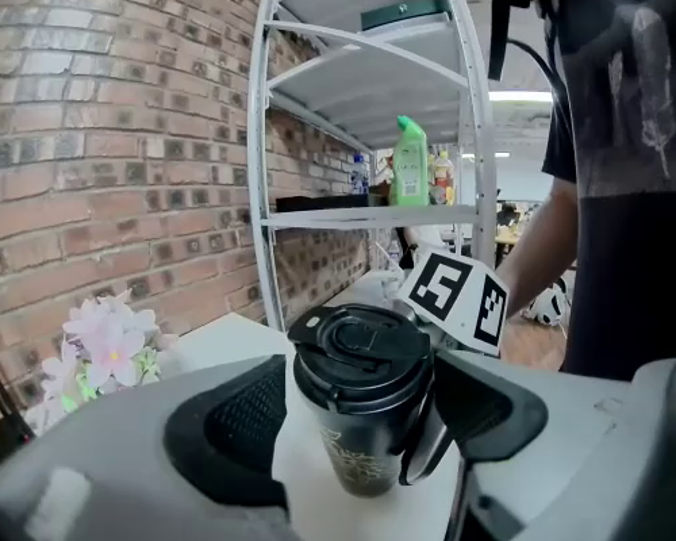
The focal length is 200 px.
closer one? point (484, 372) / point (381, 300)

point (484, 372)

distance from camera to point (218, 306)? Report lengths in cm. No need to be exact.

54 centimetres

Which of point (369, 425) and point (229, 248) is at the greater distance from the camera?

point (229, 248)

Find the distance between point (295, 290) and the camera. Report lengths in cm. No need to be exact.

81 centimetres

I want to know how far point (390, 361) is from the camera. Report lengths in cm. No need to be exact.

10 centimetres

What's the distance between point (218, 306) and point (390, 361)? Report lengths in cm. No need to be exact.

57 centimetres

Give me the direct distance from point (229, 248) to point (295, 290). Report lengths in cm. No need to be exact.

33 centimetres

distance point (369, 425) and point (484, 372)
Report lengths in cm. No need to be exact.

7 centimetres

